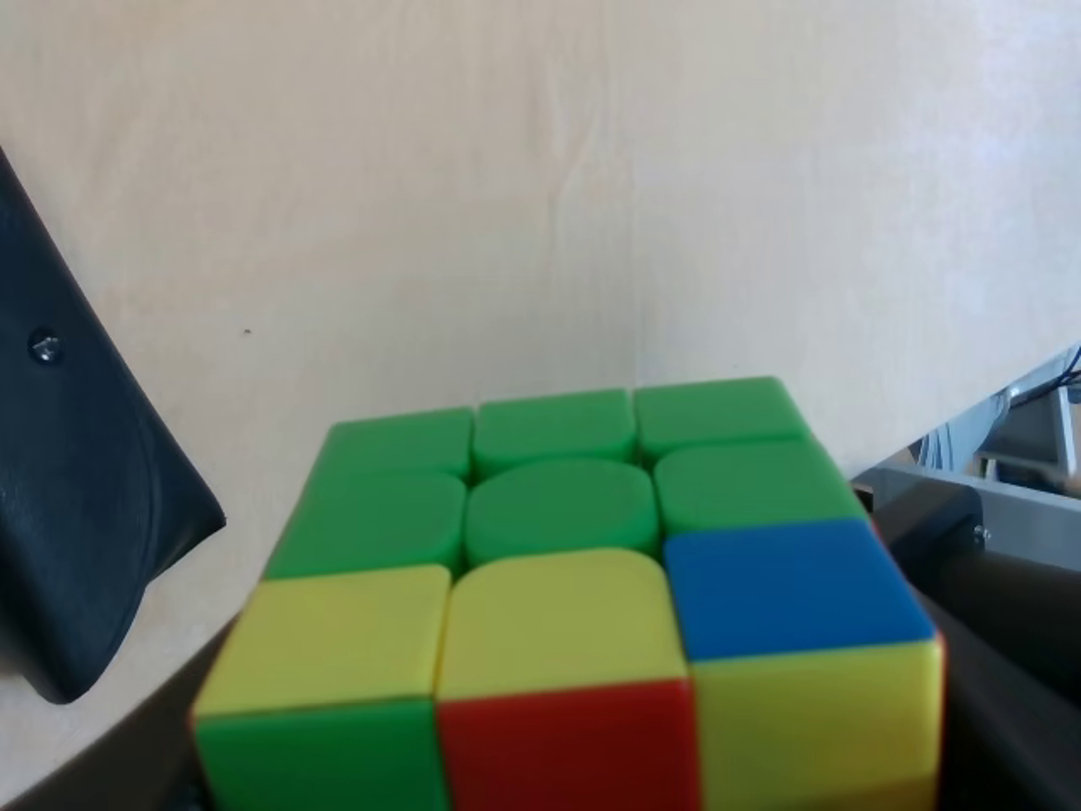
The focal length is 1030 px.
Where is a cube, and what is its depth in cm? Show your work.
Pixel: (564, 506)
Edges: (466, 515), (654, 504)
Size in the image = sqrt((654 - 466)^2 + (515 - 504)^2) = 188 px
Actual size ≈ 1.8 cm
Distance from the camera = focal length * actual size / size in the image = 1030 * 1.8 / 188 = 9.9 cm
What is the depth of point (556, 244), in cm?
40.9
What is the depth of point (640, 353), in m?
0.448
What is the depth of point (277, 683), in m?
0.079
